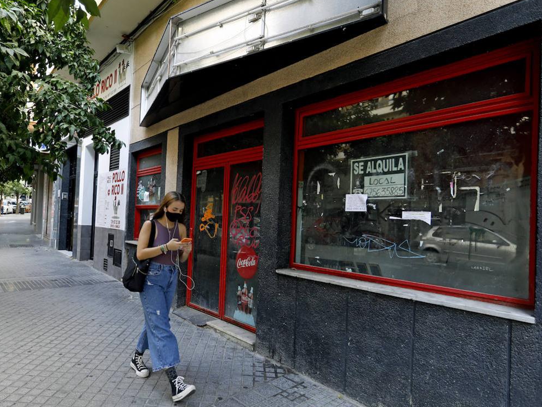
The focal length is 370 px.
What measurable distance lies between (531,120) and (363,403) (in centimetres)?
257

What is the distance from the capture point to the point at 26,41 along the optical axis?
5.85 m

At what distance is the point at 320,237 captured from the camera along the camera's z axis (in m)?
4.07

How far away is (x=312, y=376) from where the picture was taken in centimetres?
369

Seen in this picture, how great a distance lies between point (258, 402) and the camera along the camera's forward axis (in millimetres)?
3200

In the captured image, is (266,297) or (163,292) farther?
(266,297)

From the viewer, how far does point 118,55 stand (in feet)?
30.0

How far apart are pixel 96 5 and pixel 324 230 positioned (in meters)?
2.86

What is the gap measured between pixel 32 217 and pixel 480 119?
25.8 metres

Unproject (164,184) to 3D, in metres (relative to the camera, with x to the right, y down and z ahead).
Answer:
(-1.93, -0.34, 6.55)

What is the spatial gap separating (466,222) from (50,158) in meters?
6.22

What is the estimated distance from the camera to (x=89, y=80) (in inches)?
275

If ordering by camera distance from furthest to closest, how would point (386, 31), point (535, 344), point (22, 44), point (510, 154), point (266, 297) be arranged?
point (22, 44), point (266, 297), point (386, 31), point (510, 154), point (535, 344)

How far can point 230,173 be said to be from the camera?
5430 mm

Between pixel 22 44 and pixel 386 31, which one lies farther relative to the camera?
pixel 22 44

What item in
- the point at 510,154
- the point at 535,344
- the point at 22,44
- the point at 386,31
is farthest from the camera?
the point at 22,44

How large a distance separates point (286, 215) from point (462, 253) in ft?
5.96

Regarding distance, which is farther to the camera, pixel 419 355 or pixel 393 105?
pixel 393 105

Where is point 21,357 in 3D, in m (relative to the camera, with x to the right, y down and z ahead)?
(-2.68, 1.66, 3.73)

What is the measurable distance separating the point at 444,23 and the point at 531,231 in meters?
1.68

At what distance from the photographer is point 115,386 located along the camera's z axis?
3.27m

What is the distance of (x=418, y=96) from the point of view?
135 inches

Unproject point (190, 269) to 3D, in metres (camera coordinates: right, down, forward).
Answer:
(-1.33, 1.08, 5.99)
